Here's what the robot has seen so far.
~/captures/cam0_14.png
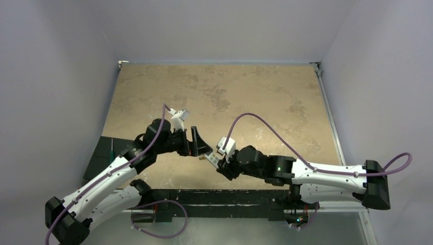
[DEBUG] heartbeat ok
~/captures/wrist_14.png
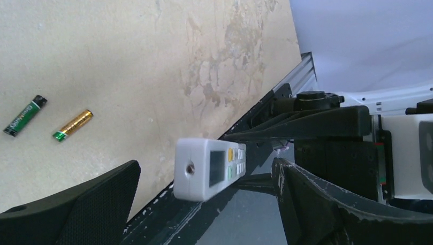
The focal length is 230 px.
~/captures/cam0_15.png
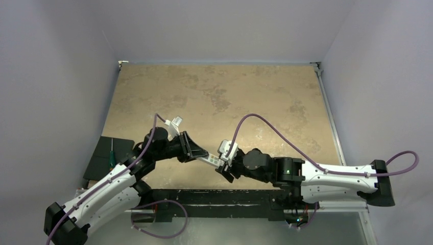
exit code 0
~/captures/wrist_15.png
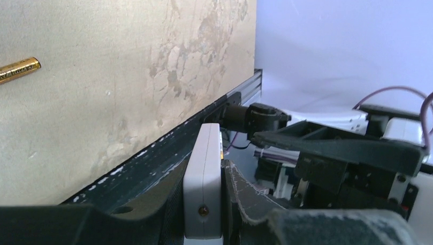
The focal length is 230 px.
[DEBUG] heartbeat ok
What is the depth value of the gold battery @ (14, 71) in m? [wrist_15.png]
0.183 m.

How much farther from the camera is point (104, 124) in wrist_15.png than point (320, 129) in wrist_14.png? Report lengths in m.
0.095 m.

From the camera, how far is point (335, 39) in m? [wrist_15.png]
0.629 m.

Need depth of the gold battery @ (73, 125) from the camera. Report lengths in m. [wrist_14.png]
0.242 m.

